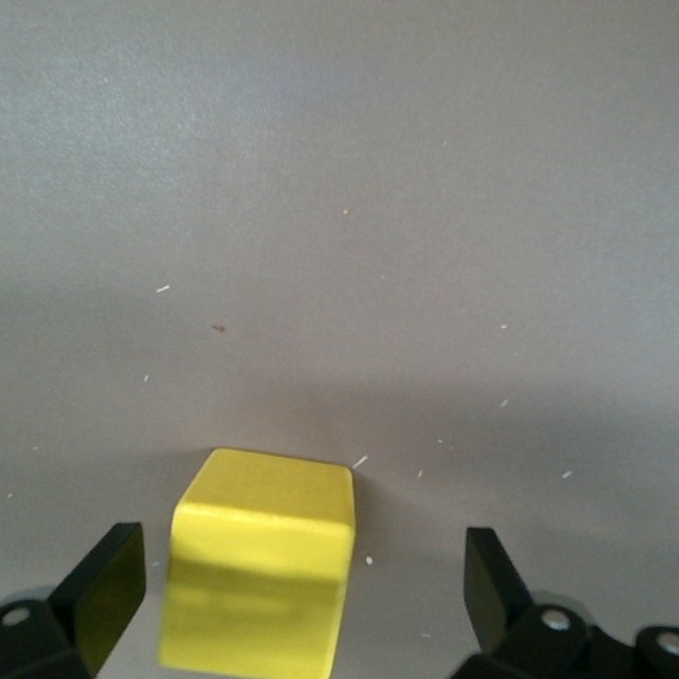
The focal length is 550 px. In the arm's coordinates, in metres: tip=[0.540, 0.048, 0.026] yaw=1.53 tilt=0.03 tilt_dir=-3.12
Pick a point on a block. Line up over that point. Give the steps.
Block: at (260, 573)
Going straight down, the gripper lands at: (309, 540)
Gap right in the image ~ -0.012 m
Gap up in the image ~ -0.002 m
Image right, in the arm's axes = (cos(yaw), sin(yaw)) = (cos(1.53), sin(1.53)) = (0.041, 0.999)
Image up, in the arm's axes = (-sin(yaw), cos(yaw)) = (-0.999, 0.041)
Move = gap right * image right + gap up * image up = -0.012 * (0.041, 0.999) + (-0.002) * (-0.999, 0.041) = (0.002, -0.012) m
New position = tip + move = (0.540, 0.048) + (0.002, -0.012) = (0.542, 0.036) m
Length of the move = sqrt(0.002**2 + (-0.012)**2) = 0.012 m
Lined up to begin with (within 0.02 m)? 0.012 < 0.02, so yes
